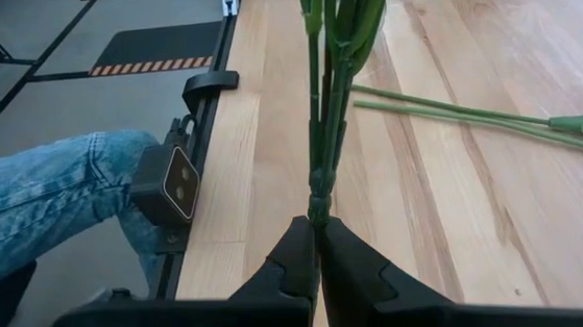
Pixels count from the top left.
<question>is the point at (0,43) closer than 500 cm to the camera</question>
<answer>Yes.</answer>
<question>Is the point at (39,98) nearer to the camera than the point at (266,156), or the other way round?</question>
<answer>The point at (266,156), by the look of it.</answer>
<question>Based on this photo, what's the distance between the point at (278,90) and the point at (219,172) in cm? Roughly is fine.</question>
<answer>About 12 cm apart.</answer>
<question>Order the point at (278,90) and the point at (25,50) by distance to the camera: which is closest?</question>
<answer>The point at (278,90) is the nearer one.</answer>
